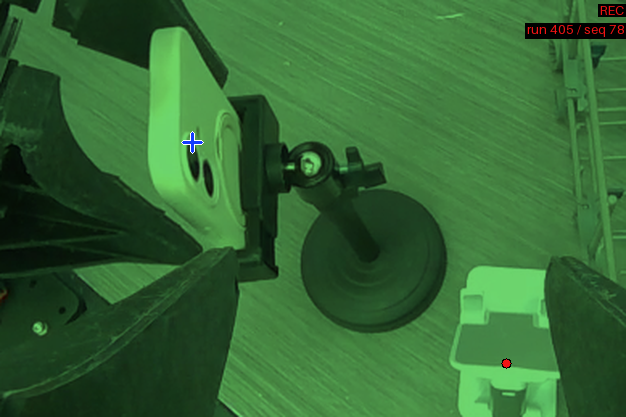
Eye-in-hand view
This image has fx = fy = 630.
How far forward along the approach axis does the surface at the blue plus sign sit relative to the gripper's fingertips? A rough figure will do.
0.09 m.
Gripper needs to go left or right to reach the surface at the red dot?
Right.
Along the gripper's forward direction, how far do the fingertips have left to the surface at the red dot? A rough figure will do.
0.06 m.
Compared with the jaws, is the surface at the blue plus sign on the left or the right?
Left.
